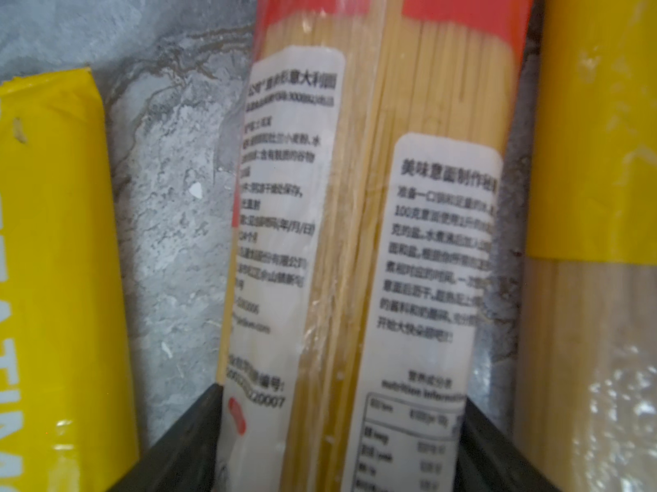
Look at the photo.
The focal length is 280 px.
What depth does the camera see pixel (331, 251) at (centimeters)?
6.8 centimeters

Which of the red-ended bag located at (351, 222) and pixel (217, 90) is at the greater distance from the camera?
Pixel (217, 90)

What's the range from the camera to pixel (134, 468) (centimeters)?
5.8 centimeters

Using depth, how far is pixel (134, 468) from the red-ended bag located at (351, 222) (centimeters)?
6.7 centimeters

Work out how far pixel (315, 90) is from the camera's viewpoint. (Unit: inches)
2.8 inches

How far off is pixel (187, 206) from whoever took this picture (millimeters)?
110 millimeters

